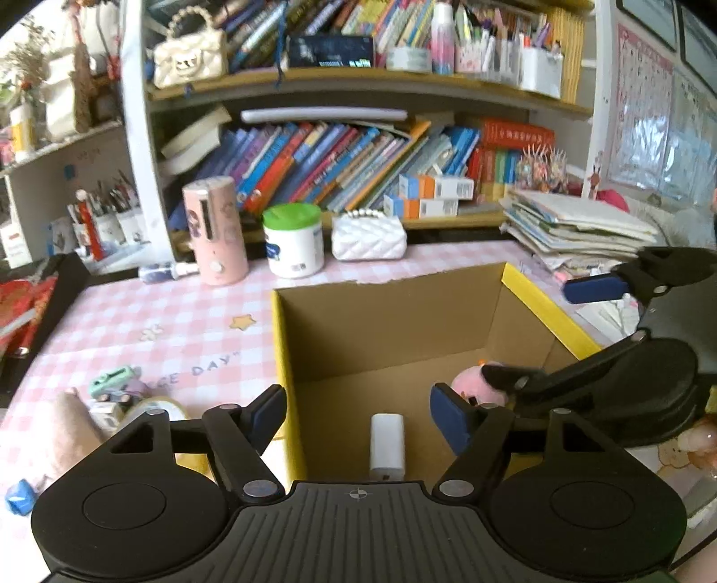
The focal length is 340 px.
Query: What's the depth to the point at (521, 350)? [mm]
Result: Around 314 millimetres.
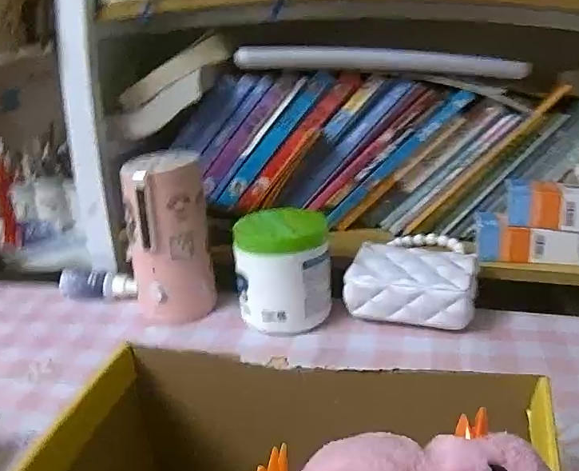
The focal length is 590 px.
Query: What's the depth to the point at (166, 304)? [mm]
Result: Around 601 millimetres.
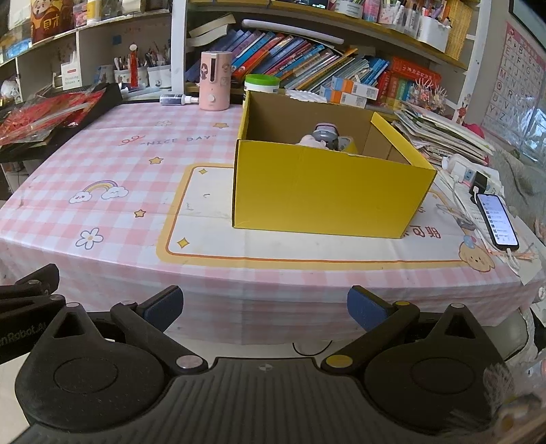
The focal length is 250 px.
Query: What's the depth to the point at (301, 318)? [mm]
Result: Around 288 millimetres.
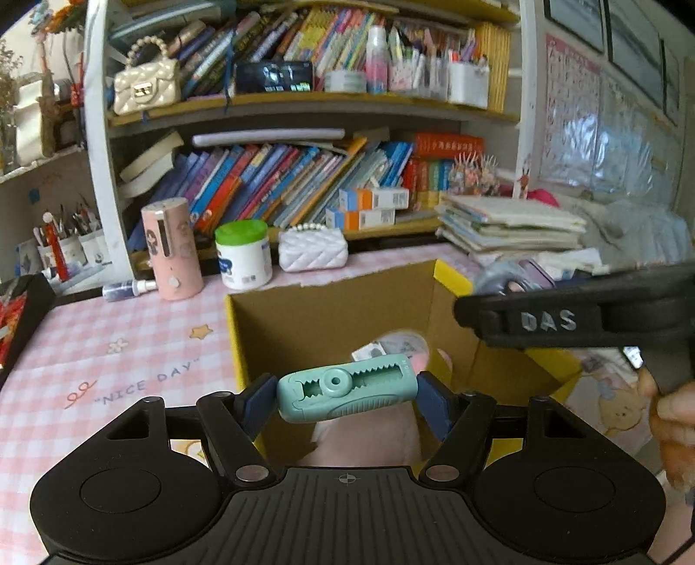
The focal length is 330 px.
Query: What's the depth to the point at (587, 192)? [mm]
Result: Around 1220 millimetres.
